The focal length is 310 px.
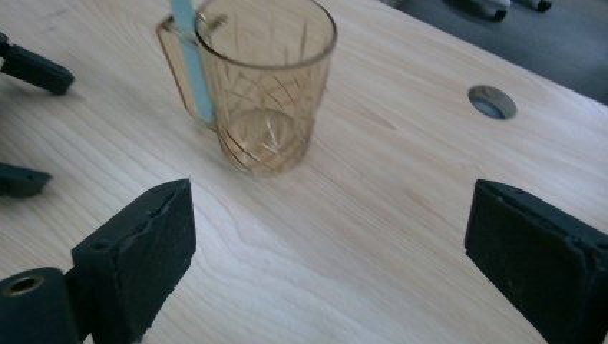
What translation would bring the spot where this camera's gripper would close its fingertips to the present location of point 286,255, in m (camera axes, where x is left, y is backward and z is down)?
(0.020, -0.089, 0.048)

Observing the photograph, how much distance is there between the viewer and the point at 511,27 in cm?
170.1

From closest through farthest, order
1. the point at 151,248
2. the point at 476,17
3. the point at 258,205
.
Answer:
the point at 151,248 → the point at 258,205 → the point at 476,17

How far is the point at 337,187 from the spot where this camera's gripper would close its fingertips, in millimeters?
124

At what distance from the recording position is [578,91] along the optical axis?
1.440 m

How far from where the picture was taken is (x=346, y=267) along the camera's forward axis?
20.1 cm

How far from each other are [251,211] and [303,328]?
3.20 inches

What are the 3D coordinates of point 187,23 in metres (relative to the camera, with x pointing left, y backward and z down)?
(0.070, -0.186, -0.089)

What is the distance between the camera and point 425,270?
206mm

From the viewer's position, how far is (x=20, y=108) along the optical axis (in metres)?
0.243

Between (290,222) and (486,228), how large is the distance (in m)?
0.147

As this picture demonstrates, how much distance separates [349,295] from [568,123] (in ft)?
0.966

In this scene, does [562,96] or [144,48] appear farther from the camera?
[562,96]

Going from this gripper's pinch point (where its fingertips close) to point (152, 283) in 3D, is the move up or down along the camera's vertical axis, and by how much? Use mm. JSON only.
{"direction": "down", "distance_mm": 18}

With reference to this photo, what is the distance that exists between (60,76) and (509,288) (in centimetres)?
31.0

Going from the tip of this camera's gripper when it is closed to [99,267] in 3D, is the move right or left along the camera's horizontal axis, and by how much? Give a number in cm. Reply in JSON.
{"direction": "left", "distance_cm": 4.6}

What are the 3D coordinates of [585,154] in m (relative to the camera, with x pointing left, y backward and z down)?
(-0.264, -0.289, -0.017)

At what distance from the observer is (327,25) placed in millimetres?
181

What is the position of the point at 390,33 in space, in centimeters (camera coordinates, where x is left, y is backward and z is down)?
(-10.4, -36.9, -16.4)

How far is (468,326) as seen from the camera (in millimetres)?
190

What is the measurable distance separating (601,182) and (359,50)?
0.254 m

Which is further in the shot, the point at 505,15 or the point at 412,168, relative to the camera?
the point at 505,15

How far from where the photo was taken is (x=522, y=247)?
0.069 meters

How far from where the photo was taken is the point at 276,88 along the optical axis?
16.1cm

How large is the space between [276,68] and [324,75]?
0.038 meters

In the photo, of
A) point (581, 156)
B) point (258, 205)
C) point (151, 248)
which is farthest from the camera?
point (581, 156)

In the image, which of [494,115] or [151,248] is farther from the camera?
[494,115]
